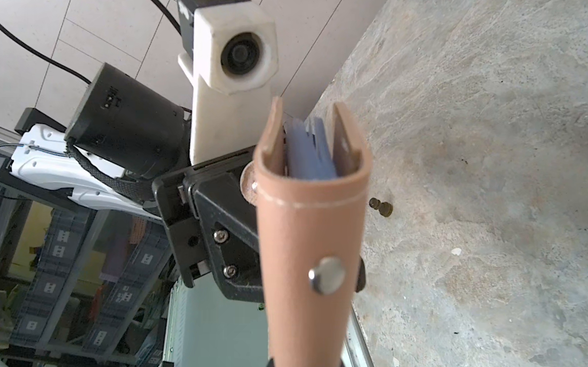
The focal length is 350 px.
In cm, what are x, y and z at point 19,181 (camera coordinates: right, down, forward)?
(-27.8, -0.2, 35.5)

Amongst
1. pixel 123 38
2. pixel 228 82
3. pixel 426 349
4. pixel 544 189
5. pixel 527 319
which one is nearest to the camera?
pixel 228 82

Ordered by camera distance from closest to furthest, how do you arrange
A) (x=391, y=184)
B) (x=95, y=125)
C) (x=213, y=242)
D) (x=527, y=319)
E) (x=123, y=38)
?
(x=213, y=242) → (x=95, y=125) → (x=527, y=319) → (x=391, y=184) → (x=123, y=38)

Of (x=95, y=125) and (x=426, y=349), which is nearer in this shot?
(x=95, y=125)

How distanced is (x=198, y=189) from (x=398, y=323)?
249 mm

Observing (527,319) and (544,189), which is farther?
(544,189)

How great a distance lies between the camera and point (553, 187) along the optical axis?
26.2 centimetres

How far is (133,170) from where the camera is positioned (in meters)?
0.250

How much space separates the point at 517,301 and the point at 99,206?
0.376m

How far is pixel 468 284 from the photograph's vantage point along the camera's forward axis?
0.294 meters

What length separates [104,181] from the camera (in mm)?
255

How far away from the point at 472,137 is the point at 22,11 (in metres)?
0.738

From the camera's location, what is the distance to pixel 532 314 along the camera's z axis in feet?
0.805

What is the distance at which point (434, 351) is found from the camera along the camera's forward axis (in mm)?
297

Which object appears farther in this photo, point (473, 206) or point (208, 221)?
point (473, 206)

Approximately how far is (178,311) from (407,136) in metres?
0.743

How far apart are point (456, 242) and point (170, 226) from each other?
24.8 centimetres

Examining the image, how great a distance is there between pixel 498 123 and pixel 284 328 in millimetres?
334

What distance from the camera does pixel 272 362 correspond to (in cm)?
8.8

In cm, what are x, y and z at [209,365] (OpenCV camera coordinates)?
(-15.1, 30.4, 63.2)

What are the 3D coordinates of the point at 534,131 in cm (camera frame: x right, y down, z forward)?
(20.6, -4.2, 29.0)

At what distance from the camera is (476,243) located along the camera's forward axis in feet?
0.981

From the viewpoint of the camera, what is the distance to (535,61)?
31.1 centimetres
